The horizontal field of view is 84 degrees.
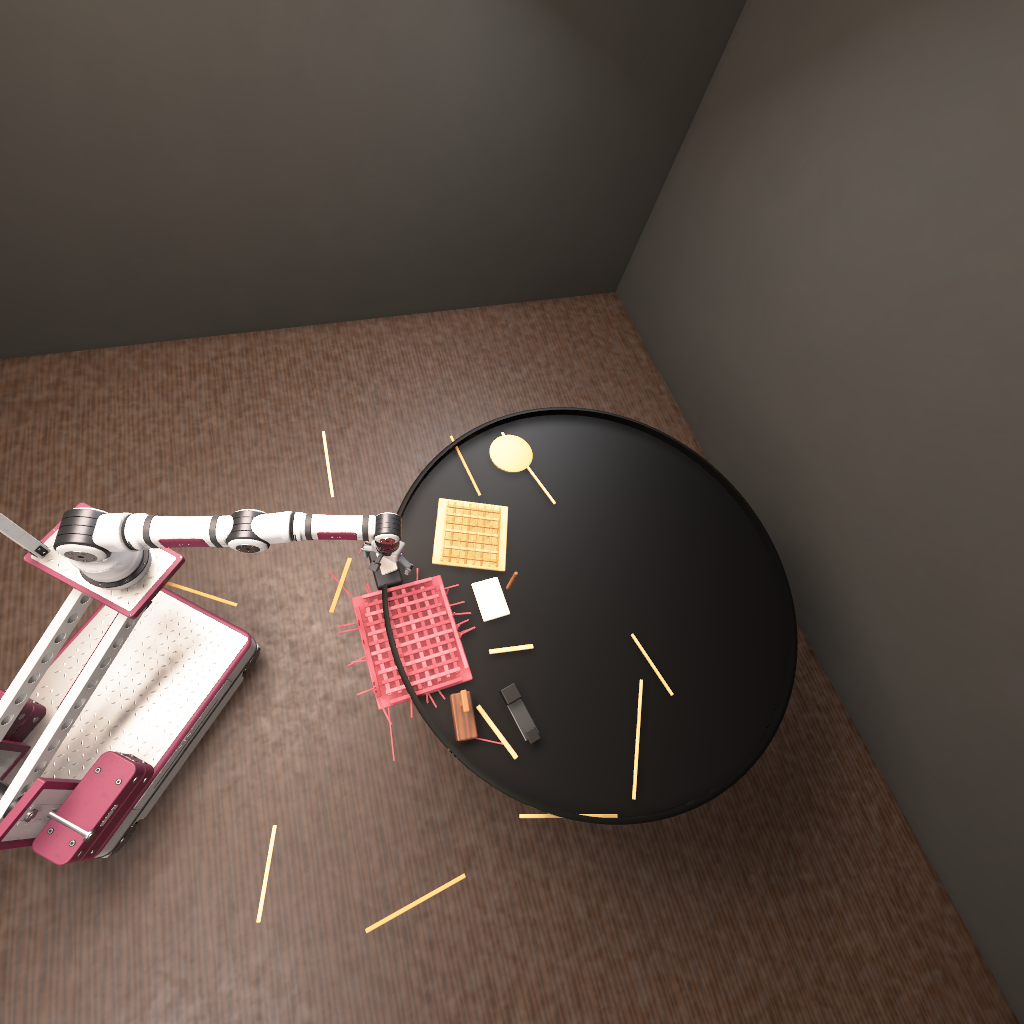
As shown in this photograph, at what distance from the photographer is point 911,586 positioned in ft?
7.347

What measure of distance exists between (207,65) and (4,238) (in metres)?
1.076

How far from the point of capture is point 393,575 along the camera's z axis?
5.674ft

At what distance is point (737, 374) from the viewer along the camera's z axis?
2.854 meters

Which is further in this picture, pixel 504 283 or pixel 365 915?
pixel 504 283

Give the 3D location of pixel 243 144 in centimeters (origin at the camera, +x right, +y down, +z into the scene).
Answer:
(-104.3, -142.8, 218.5)

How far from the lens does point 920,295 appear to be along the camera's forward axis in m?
1.972

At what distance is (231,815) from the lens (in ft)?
6.641

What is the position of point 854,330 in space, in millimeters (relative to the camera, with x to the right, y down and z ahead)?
(1356, -718, 2225)

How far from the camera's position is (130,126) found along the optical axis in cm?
201.1

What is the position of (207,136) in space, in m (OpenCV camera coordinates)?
(-1.148, -1.416, 2.120)

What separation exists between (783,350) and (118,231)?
9.501 ft

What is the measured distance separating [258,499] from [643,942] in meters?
2.392

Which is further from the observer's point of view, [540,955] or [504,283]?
[504,283]

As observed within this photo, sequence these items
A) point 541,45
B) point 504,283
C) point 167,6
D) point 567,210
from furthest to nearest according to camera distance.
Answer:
point 504,283
point 567,210
point 541,45
point 167,6

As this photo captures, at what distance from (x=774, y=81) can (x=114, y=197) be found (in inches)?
105.82

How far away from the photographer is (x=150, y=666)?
6.471 feet

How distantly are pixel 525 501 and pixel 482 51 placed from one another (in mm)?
1768

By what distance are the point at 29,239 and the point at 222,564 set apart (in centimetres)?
147.7

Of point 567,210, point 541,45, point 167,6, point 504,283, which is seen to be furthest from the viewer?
point 504,283

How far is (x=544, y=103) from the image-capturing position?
2.440m

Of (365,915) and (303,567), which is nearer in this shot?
(365,915)

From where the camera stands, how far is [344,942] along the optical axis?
1926mm
